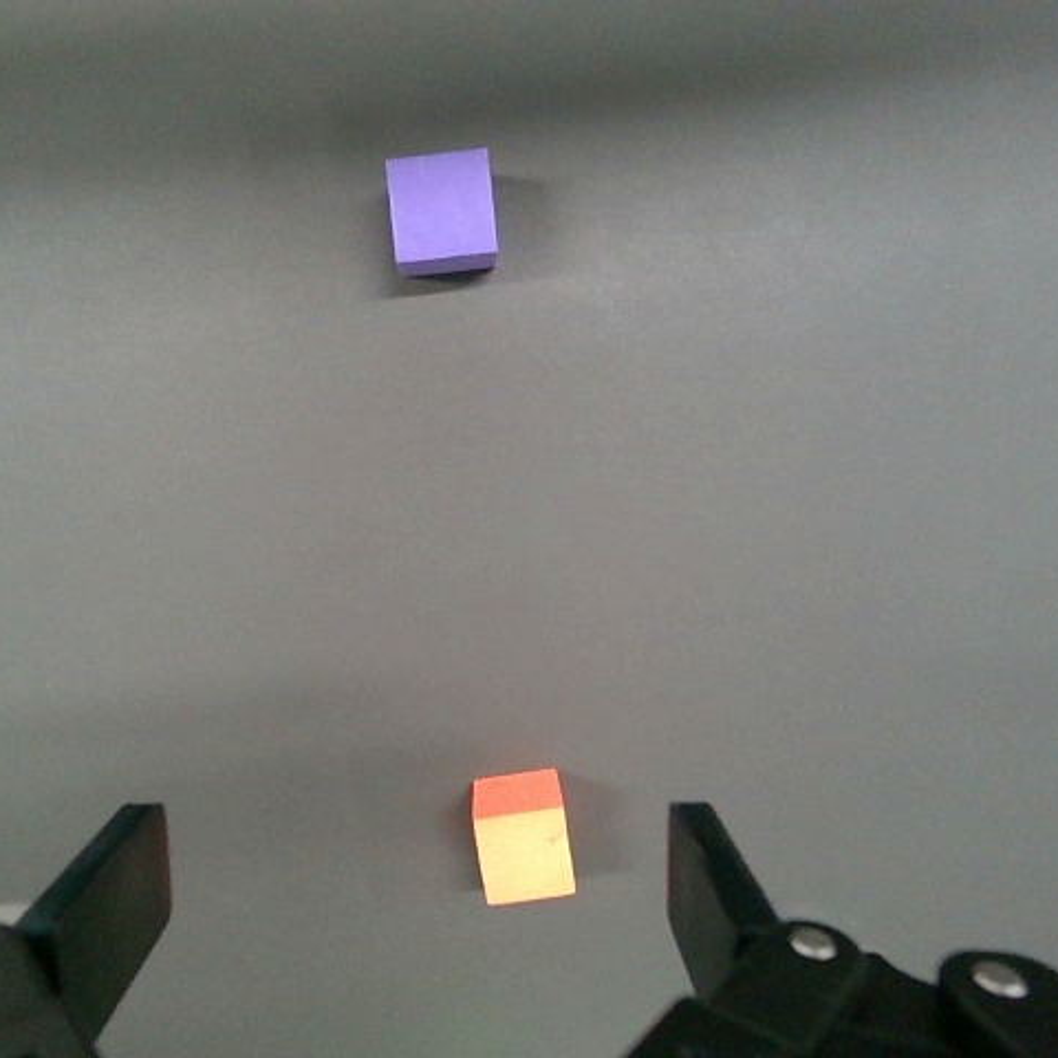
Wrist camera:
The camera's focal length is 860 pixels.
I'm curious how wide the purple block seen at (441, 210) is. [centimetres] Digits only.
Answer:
6.3
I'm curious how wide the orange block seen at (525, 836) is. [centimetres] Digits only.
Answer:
6.5
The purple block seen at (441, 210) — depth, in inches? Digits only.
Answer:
20.2
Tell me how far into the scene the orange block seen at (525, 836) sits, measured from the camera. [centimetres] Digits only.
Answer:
57.1
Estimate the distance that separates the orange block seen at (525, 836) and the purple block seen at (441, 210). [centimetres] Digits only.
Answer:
40.6
